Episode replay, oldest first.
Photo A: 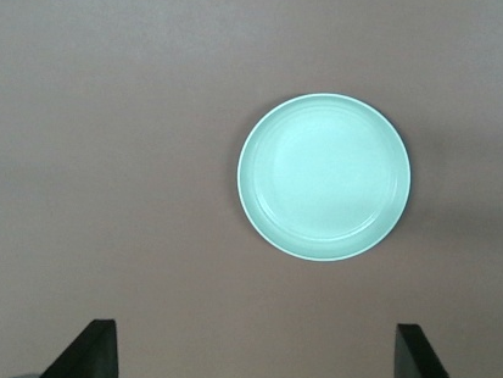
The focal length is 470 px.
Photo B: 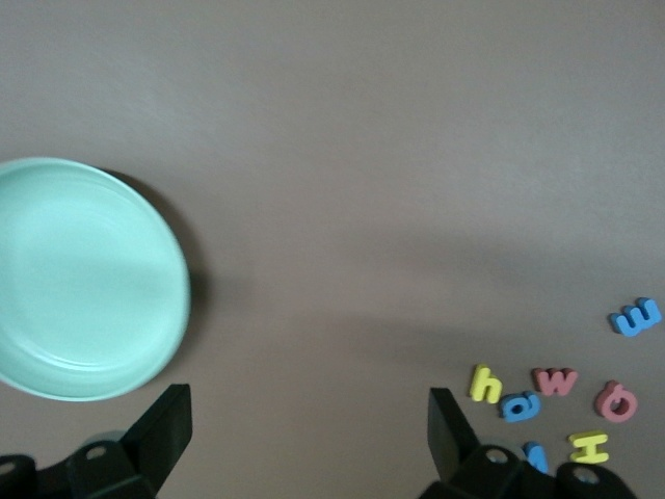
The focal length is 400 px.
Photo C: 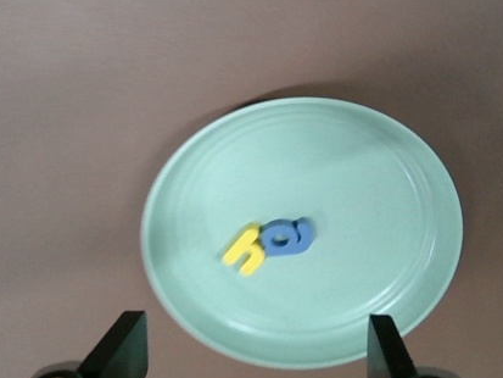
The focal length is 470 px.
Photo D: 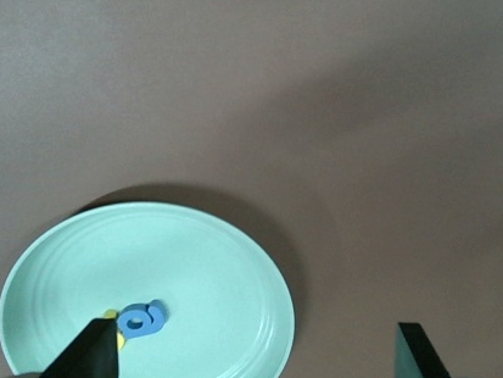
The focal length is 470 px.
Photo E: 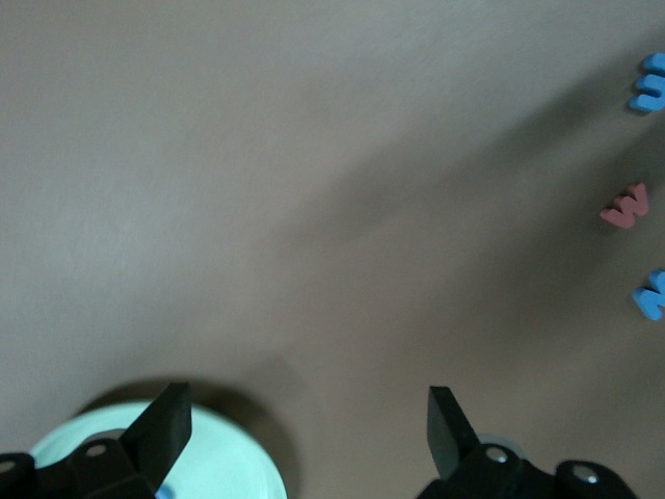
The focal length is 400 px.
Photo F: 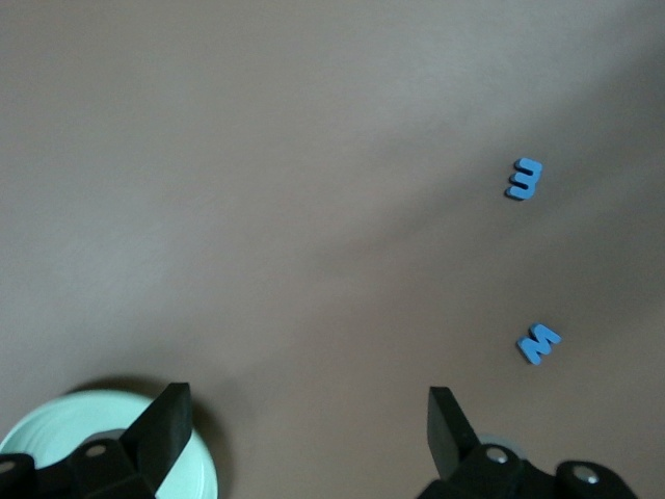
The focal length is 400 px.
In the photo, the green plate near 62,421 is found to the left of the gripper.
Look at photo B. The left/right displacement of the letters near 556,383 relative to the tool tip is twenty-one centimetres to the right.
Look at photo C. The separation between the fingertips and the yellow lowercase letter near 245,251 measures fifteen centimetres.
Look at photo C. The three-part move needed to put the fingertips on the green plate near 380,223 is seven centimetres to the right, one centimetre up and fifteen centimetres forward.
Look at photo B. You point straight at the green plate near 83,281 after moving twenty centimetres to the left and two centimetres up.
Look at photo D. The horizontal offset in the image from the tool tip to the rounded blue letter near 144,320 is nine centimetres to the left.
